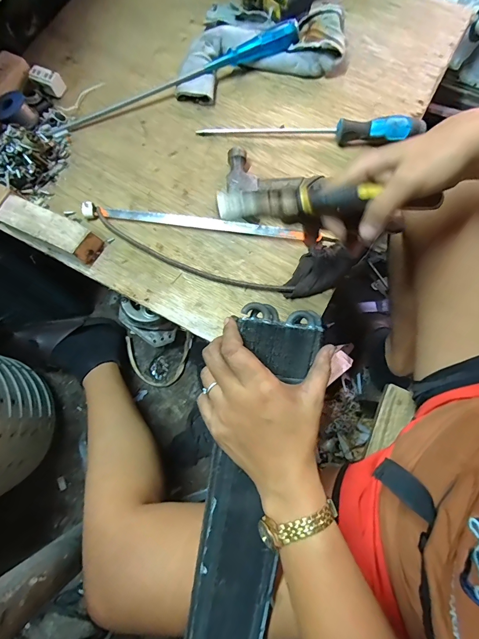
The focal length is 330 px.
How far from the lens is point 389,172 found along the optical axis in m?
0.267

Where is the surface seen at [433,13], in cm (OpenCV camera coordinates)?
(30.4, -47.8, 51.8)

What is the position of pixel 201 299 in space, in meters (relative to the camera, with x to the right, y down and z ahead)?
(-0.048, -0.025, 0.420)

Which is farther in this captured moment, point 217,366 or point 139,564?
point 139,564

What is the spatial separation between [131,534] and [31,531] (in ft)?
1.469

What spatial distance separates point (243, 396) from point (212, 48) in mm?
508

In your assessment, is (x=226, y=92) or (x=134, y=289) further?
(x=226, y=92)

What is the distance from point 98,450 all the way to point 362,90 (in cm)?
66.2

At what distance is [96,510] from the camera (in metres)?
0.413

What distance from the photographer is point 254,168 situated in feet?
1.517

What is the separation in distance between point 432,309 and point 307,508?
11.36 inches

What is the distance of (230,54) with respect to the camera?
0.468 meters

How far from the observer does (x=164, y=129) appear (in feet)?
1.580

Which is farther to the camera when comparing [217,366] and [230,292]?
[230,292]

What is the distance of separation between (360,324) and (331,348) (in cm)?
42.1

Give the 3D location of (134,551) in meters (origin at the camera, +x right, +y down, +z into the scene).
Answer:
(-0.119, 0.263, 0.375)

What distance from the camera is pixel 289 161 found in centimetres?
46.5

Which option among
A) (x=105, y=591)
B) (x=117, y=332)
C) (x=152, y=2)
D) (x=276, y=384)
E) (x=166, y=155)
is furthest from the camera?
(x=117, y=332)

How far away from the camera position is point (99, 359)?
712 millimetres

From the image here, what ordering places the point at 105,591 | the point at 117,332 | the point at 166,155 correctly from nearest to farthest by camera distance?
1. the point at 105,591
2. the point at 166,155
3. the point at 117,332

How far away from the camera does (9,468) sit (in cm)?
56.9

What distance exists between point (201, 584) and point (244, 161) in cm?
48.9

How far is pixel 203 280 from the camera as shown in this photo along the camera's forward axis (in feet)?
1.399
